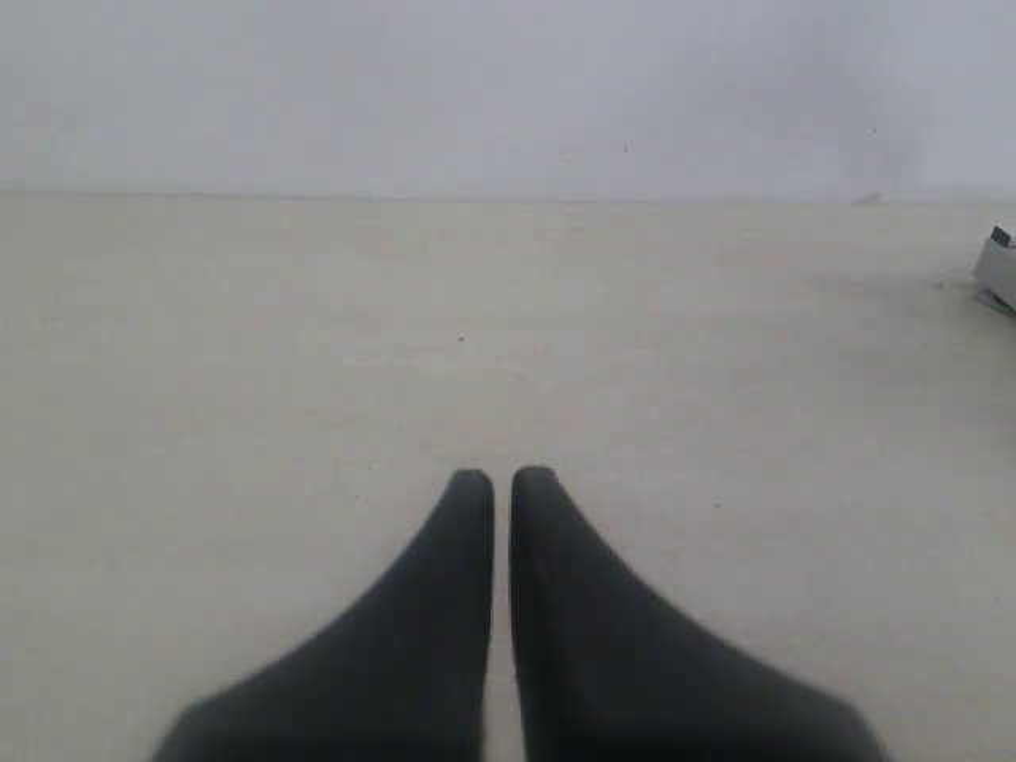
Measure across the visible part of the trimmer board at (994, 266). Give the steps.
Real size: about 5.0 cm
Edges: (994, 227), (994, 296)
Apparent size = 296 - 227 = 69 px
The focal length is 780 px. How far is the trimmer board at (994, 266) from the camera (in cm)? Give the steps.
Distance = focal length * real size / apparent size = 780 * 5.0 / 69 = 56.5 cm
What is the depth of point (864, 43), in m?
0.636
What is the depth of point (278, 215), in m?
0.669
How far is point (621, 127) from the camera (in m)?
0.674
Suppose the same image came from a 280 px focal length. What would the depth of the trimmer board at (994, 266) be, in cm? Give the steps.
Distance = focal length * real size / apparent size = 280 * 5.0 / 69 = 20.3 cm
